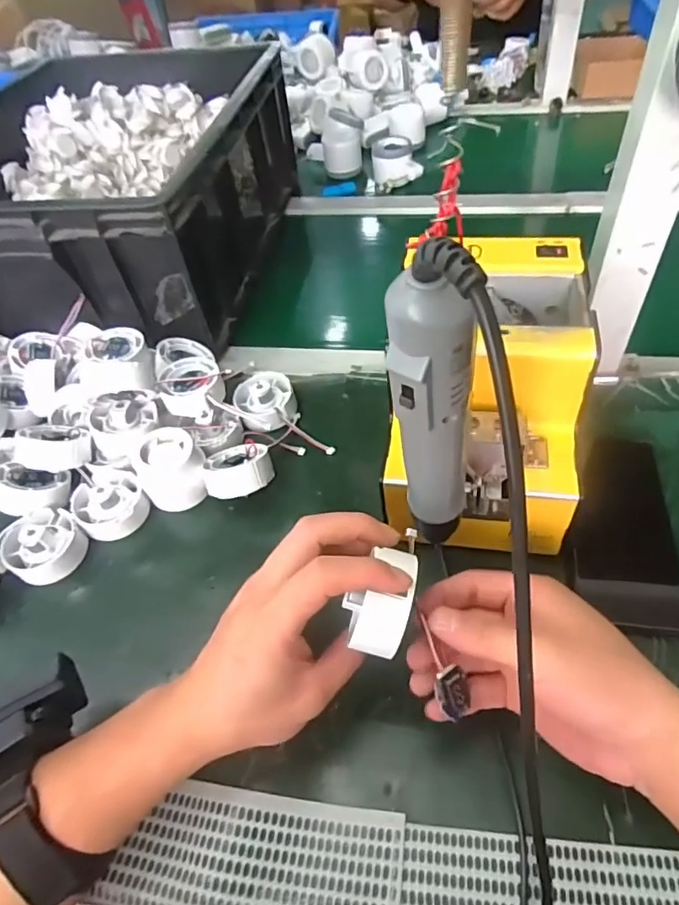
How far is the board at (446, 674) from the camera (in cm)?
28.3
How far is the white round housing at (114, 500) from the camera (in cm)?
44.3
